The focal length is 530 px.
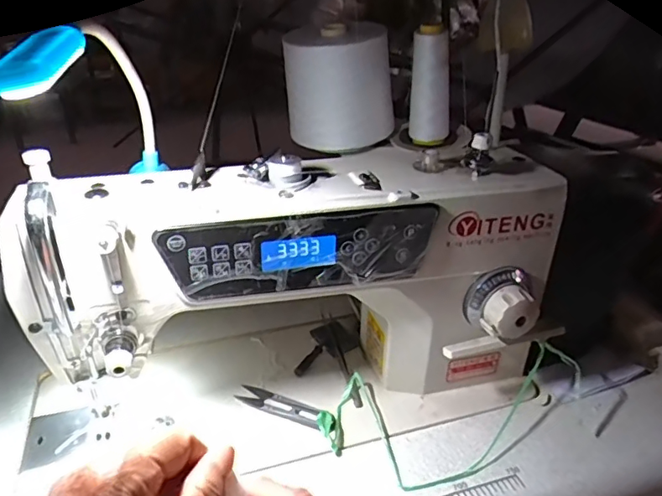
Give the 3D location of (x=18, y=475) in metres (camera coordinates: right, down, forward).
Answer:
(-0.251, 0.183, 0.427)

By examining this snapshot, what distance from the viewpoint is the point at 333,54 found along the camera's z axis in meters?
0.685

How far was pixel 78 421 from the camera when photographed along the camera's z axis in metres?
0.474

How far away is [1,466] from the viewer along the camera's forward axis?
1.430 feet

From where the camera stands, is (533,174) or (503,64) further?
(503,64)

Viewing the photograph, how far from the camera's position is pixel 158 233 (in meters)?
0.359

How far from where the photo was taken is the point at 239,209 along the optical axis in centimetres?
37.0

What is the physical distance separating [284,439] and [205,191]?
0.746 ft

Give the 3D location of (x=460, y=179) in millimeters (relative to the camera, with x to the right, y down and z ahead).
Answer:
(104, -55, 427)

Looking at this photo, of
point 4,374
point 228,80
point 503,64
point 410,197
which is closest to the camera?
point 410,197

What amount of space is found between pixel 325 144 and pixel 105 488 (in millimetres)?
594

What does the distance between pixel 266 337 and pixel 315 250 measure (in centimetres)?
20.7

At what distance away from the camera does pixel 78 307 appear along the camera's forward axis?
14.75 inches

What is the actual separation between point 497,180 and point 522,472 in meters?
0.238

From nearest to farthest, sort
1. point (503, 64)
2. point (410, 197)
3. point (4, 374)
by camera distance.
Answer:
1. point (410, 197)
2. point (4, 374)
3. point (503, 64)

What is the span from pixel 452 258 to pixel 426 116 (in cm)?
34.8

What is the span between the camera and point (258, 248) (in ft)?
1.253

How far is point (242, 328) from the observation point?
582 millimetres

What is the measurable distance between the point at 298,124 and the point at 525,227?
40.6 cm

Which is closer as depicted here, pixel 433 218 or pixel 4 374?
pixel 433 218

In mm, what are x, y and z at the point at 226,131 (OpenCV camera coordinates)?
(-433, -483, 2193)

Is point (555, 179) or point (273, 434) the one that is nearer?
point (555, 179)

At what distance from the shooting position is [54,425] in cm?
47.2
